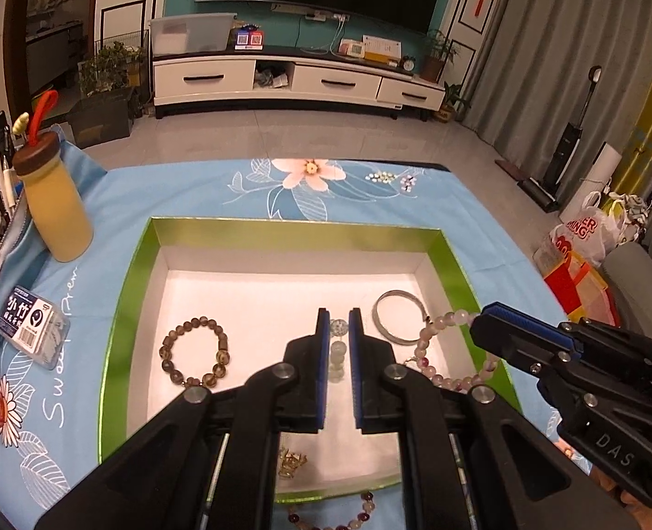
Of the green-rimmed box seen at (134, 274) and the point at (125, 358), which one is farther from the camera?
the green-rimmed box seen at (134, 274)

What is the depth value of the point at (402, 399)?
7.1 centimetres

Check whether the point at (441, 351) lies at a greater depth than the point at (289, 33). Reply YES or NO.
NO

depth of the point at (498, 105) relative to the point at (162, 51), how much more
84.5 centimetres

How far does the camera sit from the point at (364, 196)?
40.6 centimetres

